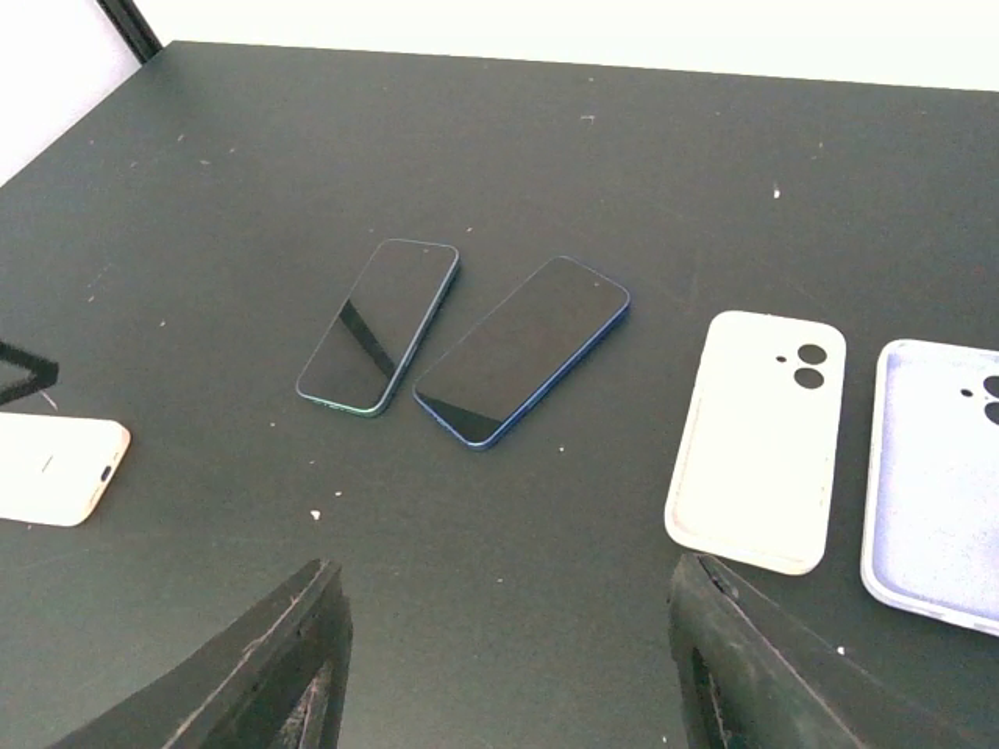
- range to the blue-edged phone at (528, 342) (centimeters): 39.8
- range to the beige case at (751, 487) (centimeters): 32.1
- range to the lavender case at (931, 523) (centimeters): 29.2
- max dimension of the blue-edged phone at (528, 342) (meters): 0.149
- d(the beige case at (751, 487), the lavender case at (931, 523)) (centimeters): 8.2
